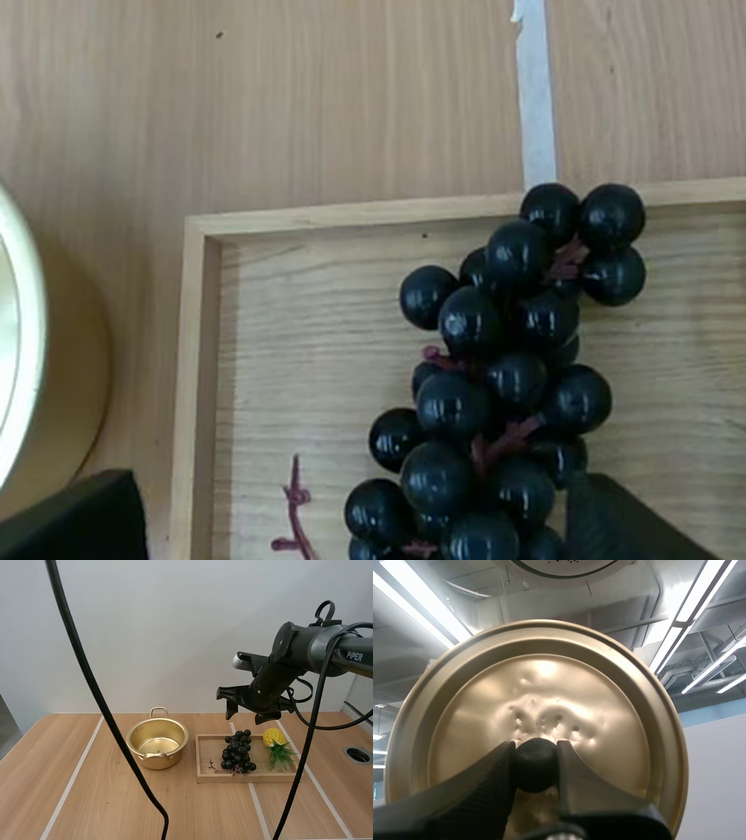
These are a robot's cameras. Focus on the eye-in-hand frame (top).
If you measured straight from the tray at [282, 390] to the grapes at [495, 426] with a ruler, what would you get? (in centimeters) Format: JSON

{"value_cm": 8.9}

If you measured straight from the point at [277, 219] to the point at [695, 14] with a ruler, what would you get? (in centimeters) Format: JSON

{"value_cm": 17.4}

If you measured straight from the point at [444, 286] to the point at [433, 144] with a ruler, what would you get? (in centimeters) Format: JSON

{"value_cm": 7.9}

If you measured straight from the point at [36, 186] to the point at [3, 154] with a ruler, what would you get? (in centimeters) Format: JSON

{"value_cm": 2.4}

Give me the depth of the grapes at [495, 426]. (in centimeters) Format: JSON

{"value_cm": 22.6}

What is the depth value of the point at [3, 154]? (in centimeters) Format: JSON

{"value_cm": 34.8}

